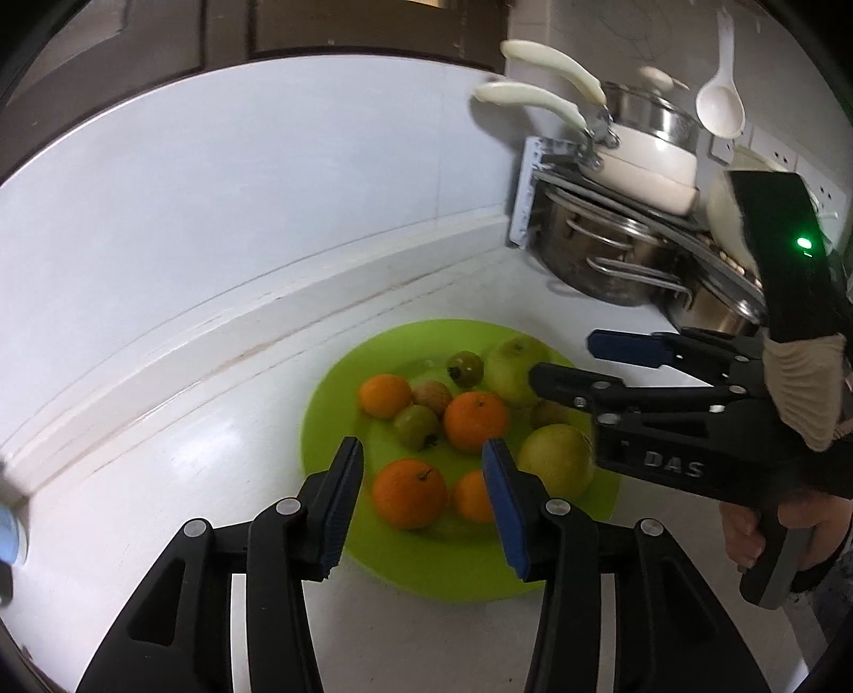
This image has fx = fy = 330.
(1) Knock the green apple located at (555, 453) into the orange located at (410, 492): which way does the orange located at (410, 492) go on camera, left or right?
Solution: Left.
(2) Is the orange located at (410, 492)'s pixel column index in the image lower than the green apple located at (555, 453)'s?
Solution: Yes.
